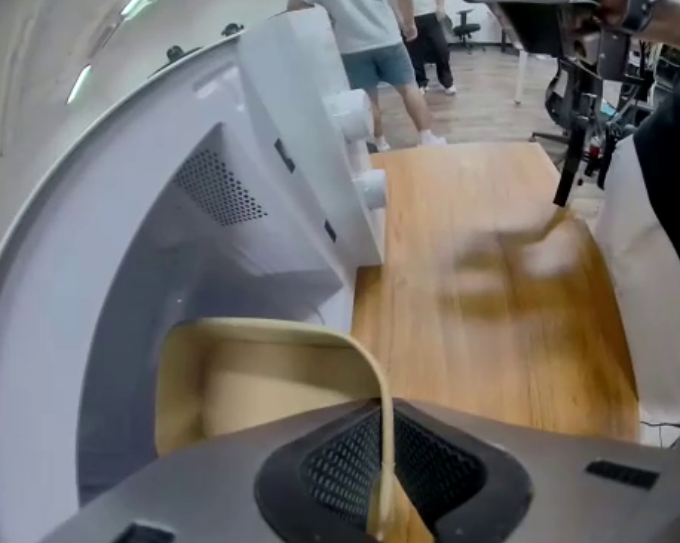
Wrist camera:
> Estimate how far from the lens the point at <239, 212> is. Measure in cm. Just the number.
15.4
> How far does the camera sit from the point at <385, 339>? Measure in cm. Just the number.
23.4
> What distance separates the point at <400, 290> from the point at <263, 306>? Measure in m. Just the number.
0.157
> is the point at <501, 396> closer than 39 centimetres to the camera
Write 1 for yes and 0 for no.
1
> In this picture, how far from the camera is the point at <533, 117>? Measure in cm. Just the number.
140.0
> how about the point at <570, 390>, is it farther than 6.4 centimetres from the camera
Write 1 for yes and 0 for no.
1
